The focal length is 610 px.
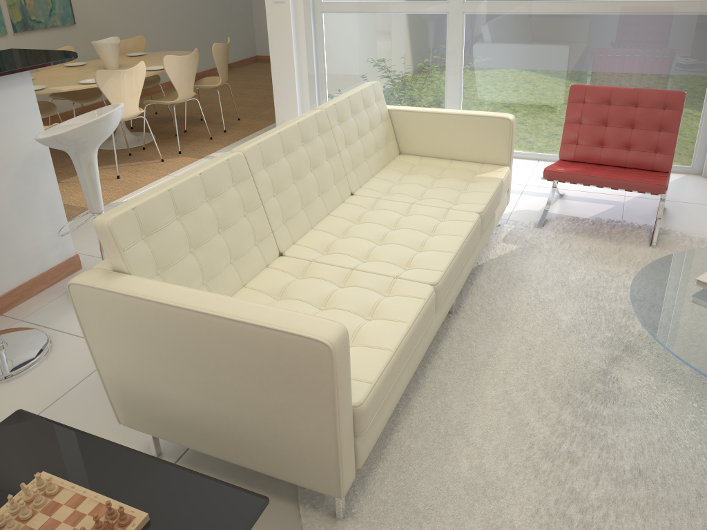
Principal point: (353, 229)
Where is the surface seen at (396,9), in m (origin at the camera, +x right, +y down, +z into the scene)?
(0.37, -1.87, 5.19)

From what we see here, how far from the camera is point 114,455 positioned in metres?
1.71

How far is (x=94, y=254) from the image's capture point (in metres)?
3.84

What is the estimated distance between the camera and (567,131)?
13.6 ft

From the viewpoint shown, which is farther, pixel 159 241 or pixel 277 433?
pixel 159 241

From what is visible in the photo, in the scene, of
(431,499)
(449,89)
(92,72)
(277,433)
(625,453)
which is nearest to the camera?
(277,433)

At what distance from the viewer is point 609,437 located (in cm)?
226

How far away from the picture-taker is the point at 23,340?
291 centimetres

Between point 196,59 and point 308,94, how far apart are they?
112 centimetres

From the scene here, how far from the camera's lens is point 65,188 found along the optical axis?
502cm

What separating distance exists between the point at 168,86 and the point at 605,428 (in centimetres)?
777

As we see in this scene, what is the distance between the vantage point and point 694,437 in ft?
7.35

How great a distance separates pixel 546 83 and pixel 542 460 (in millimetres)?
3535

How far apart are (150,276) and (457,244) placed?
1371mm

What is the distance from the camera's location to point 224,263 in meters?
2.41

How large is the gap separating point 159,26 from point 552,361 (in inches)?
293

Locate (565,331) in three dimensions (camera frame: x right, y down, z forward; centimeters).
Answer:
(100, 48, 289)

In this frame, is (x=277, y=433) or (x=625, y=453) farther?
(x=625, y=453)

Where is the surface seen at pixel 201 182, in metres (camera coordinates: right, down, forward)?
(-0.59, -0.18, 2.35)

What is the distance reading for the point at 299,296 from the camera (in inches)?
95.2

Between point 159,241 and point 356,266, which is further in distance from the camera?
point 356,266

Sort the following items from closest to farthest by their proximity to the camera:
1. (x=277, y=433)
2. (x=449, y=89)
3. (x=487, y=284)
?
(x=277, y=433) < (x=487, y=284) < (x=449, y=89)

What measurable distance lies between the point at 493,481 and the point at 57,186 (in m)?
2.77
